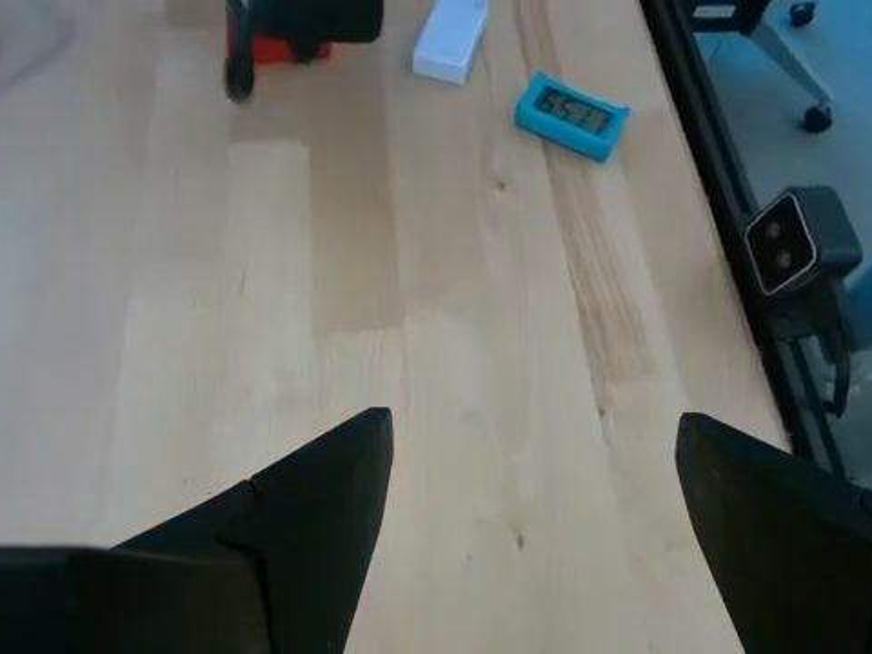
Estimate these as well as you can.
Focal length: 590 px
lateral move to align with the white block: Left 39 mm.
the white block offset from the gripper tips along pointing direction: 312 mm.
gripper-frame up/down to the white block: Up 94 mm.
